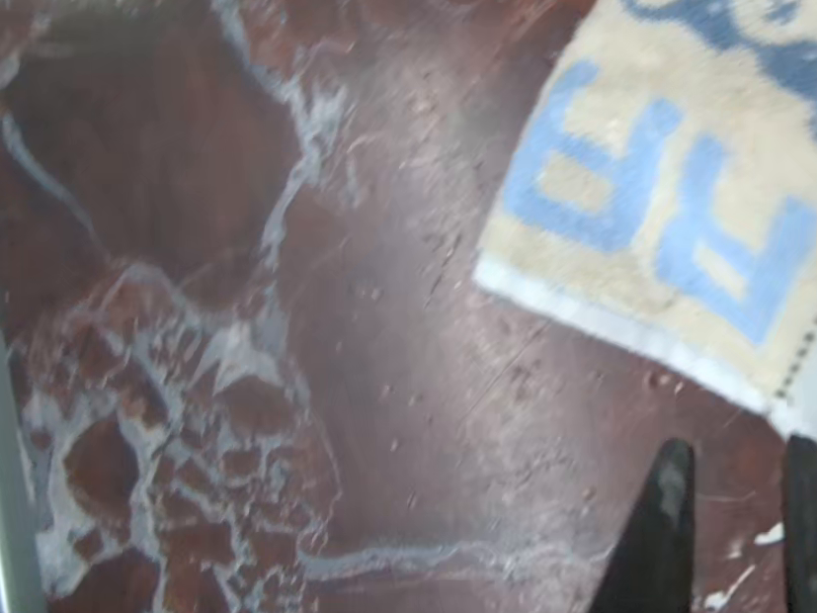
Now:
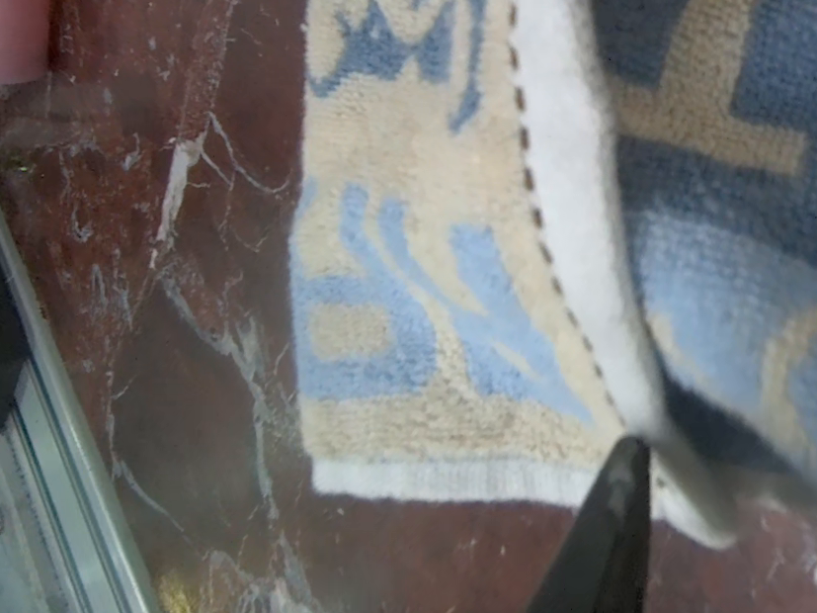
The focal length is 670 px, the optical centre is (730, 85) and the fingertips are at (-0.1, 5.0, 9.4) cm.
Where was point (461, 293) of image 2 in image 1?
[745, 228]
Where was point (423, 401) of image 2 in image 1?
[612, 263]
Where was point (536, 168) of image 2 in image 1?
out of view
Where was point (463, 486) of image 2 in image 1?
[616, 333]
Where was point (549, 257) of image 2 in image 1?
out of view
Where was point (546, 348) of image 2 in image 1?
[785, 288]
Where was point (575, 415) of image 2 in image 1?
[743, 328]
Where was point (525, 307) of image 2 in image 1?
[802, 264]
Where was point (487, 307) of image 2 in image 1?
[766, 249]
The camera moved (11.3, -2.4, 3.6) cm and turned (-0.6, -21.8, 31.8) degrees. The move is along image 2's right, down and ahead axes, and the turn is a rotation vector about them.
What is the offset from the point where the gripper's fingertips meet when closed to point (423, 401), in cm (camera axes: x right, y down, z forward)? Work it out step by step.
Same point in image 1: (612, 263)
Lens distortion: small
With the camera's turn undone = (612, 263) rotated by (0.6, 21.8, -31.8) degrees = (971, 227)
Disparity in x = 971 - 423 = 548 px
Pixels from centre = 971 - 730 = 241 px
Depth = (focal length * move right - pixels from centre * move ahead) / disparity = (670 * 11.3 - 241 * 3.6) / 548 = (7571 - 867.6) / 548 = 6703.4 / 548 = 12.2 cm
Right of the camera: about -5.6 cm
Down from the camera: about 5.4 cm
From the fingertips = (right, down, depth) - fingertips = (-5.6, 5.4, 12.2) - (-0.1, 5.0, 9.4) = (-5.5, 0.4, 2.8) cm
Between the fingers? no
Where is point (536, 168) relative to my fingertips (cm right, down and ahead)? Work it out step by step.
Same point in image 1: out of view, so can't triangulate
Depth by eye: about 9.2 cm
Right of the camera = (x - centre x) * depth / focal length = (536 - 730) * 9.2 / 670 = -2.7 cm
Down from the camera = (y - centre y) * depth / focal length = (168 - 85) * 9.2 / 670 = 1.1 cm
From the fingertips = (right, down, depth) - fingertips = (-2.7, 1.1, 9.2) - (-0.1, 5.0, 9.4) = (-2.6, -3.9, -0.2) cm
Between the fingers? no
